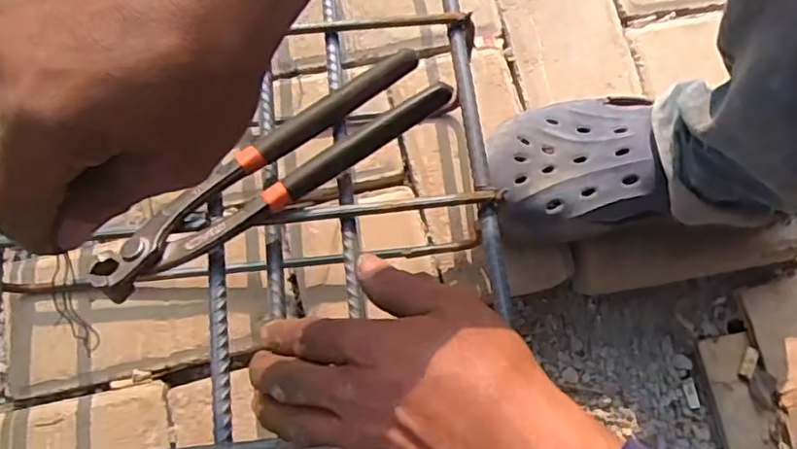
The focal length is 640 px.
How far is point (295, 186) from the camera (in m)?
0.35
